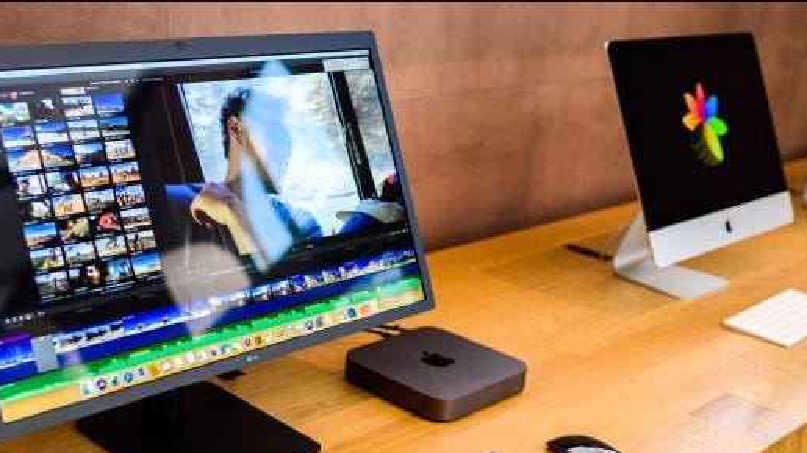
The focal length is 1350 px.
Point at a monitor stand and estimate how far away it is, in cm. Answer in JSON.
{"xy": [656, 275], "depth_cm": 227.8}
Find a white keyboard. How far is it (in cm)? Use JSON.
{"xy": [787, 317], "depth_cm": 210.8}
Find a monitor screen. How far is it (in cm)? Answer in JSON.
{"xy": [161, 211], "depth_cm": 157.7}
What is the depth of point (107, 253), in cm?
154.0
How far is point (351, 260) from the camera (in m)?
1.731
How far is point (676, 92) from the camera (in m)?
2.195
